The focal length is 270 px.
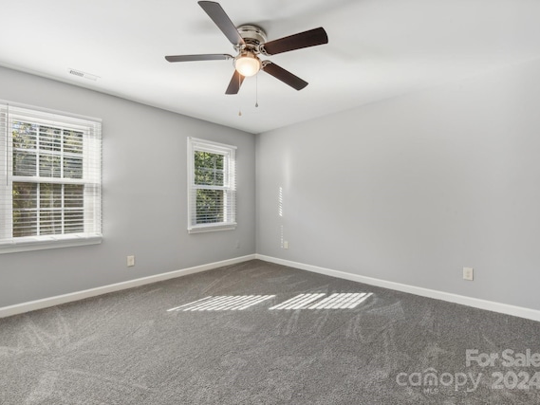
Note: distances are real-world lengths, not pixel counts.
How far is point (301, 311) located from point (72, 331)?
2.05 metres

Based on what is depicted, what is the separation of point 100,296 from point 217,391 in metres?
2.18

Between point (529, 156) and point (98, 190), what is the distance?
14.4 feet

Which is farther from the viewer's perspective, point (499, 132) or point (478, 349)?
point (499, 132)

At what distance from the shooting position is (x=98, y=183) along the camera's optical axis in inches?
121

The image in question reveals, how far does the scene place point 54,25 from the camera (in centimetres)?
194

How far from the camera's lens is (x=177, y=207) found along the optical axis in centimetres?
386

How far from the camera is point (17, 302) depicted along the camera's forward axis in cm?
256

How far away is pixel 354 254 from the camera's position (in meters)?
3.77

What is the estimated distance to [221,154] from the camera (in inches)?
178

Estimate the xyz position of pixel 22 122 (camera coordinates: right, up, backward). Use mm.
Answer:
(-2448, 788, -2604)

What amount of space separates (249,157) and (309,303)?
2845mm

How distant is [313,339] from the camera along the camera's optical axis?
221 centimetres

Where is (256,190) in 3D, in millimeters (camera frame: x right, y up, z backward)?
(-250, 228, -5037)

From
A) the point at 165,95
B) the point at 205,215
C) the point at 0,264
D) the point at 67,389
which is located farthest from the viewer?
the point at 205,215

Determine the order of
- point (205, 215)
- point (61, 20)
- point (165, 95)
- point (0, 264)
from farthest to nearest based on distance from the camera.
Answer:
point (205, 215) > point (165, 95) > point (0, 264) > point (61, 20)

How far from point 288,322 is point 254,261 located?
236 centimetres

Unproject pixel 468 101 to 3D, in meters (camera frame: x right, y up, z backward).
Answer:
(2.04, 1.04, -2.89)

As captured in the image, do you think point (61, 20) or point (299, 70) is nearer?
point (61, 20)

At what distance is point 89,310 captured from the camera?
8.74 ft

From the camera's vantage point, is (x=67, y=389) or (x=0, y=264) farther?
(x=0, y=264)

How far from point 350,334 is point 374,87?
2.56m

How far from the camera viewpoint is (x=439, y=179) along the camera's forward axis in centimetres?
308
